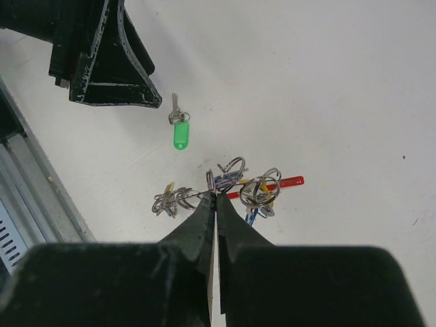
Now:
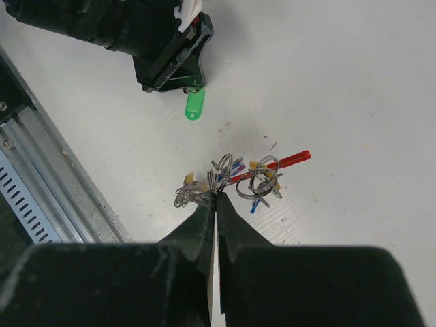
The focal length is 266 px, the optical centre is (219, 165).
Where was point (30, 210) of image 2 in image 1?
[7, 234]
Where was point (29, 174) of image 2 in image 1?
[11, 198]
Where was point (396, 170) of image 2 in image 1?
[347, 207]
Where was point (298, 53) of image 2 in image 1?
[268, 105]
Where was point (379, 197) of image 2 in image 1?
[334, 230]
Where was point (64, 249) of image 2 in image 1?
on the gripper
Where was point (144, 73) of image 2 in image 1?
moved
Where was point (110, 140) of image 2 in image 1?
[97, 169]
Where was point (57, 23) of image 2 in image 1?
moved
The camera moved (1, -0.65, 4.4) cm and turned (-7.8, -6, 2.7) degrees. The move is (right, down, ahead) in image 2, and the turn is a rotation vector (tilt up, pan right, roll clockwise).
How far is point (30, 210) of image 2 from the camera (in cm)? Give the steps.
In image 1: (7, 234)
Lens distortion: small
With the camera's turn undone = (7, 234) rotated by (7.8, 6, -2.7) degrees = (56, 201)
Shift in x = 56 − 30 = 26 px
Pixels from centre = 56 − 219 = -163 px
Depth = (focal length × move right − pixels from centre × move ahead) ÷ shift = (266 × 1 − (-163) × 4.4) ÷ 26 = (266 − (-717.2)) ÷ 26 = 983.2 ÷ 26 = 37.8 cm
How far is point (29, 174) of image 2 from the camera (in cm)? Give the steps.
In image 1: (11, 198)
Lens distortion: small
With the camera's turn undone = (11, 198) rotated by (7.8, 6, -2.7) degrees = (55, 169)
Shift in x = 55 − 29 = 26 px
Pixels from centre = 55 − 219 = -164 px
Depth = (focal length × move right − pixels from centre × move ahead) ÷ shift = (266 × 1 − (-164) × 4.4) ÷ 26 = (266 − (-721.6)) ÷ 26 = 987.6 ÷ 26 = 38.0 cm
